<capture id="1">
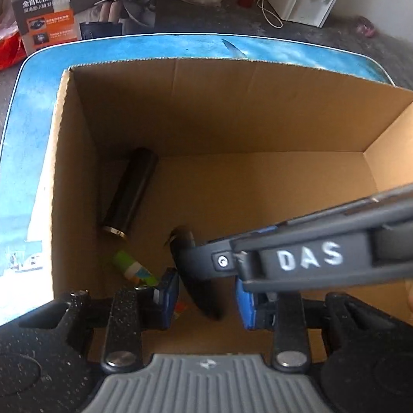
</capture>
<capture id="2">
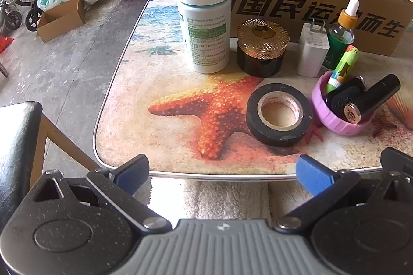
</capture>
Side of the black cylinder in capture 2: right.
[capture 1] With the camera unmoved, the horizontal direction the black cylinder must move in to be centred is right.
